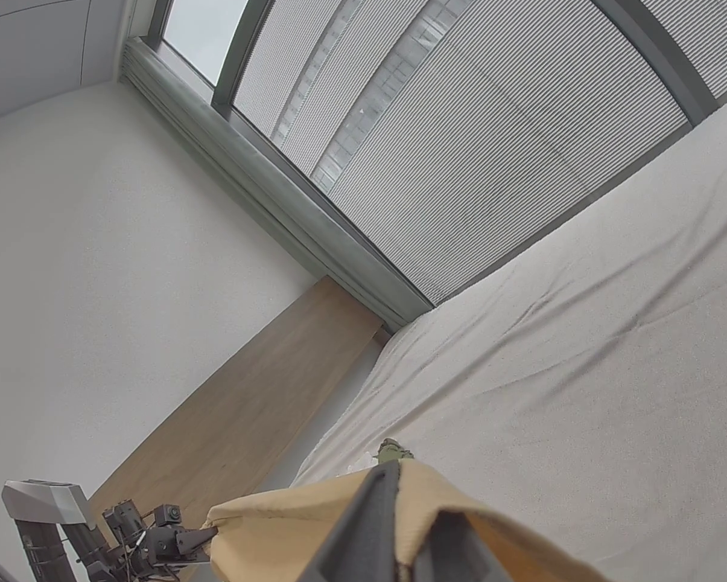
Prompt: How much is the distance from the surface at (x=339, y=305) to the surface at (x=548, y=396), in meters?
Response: 1.207 m

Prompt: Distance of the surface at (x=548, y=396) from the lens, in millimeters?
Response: 411 mm

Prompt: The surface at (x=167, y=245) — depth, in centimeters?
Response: 131.0 cm

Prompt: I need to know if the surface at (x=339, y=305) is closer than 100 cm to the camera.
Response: no

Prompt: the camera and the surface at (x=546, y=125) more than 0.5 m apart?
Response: yes

